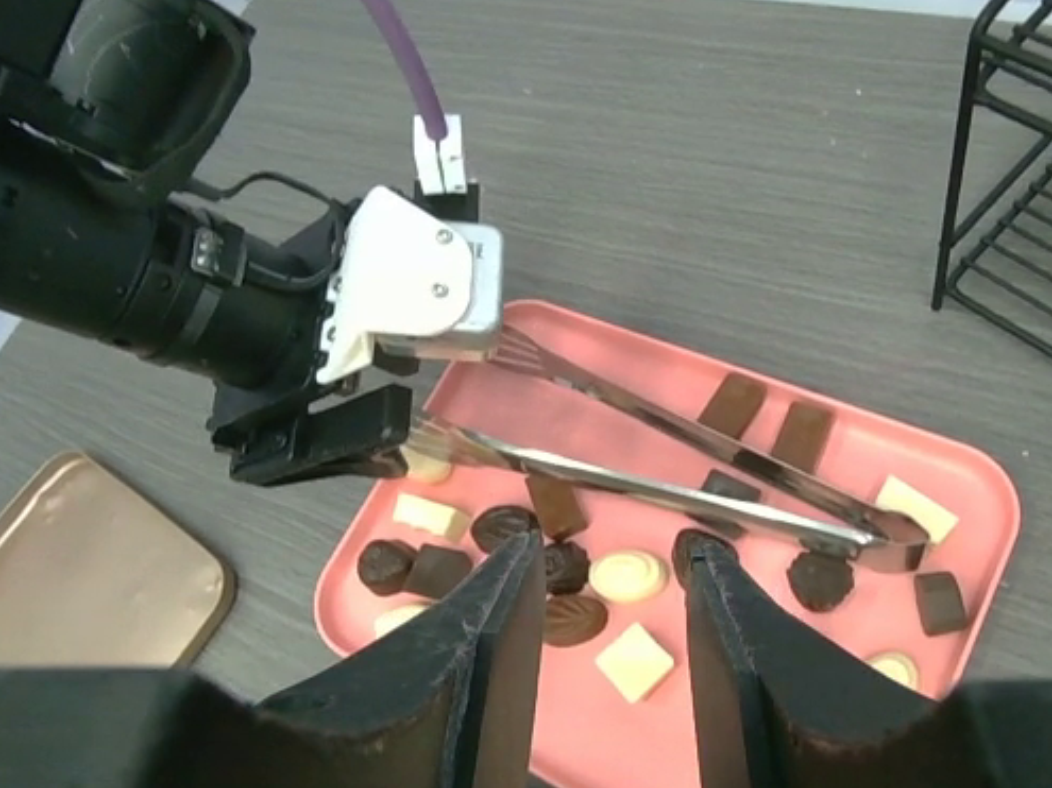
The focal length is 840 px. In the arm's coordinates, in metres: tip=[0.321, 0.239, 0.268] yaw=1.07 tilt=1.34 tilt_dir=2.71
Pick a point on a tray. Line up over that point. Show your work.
Tray: at (619, 757)
Where the gripper would land: (771, 742)
Offset right in the picture ≈ -0.068 m
Offset up in the picture ≈ -0.005 m
Picture right, in the arm's axes = (cos(yaw), sin(yaw)) = (cos(1.07), sin(1.07)) = (0.480, 0.877)
Picture up, in the arm's axes = (-sin(yaw), cos(yaw)) = (-0.877, 0.480)
Move = offset right × picture right + offset up × picture up = -0.068 × (0.480, 0.877) + (-0.005) × (-0.877, 0.480) = (-0.028, -0.062) m
Target = tip + move = (0.321, 0.239) + (-0.028, -0.062) = (0.293, 0.177) m
Length of the move = √((-0.028)² + (-0.062)²) = 0.068 m
Lined up before moving (within 0.02 m)? 0.068 ≥ 0.02, so no
